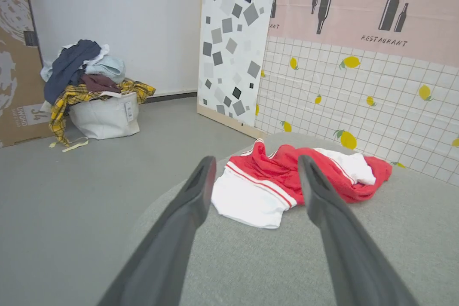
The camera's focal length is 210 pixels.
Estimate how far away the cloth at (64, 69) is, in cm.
100.0
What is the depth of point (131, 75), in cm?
156.9
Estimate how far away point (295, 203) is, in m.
0.319
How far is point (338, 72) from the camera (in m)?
0.984
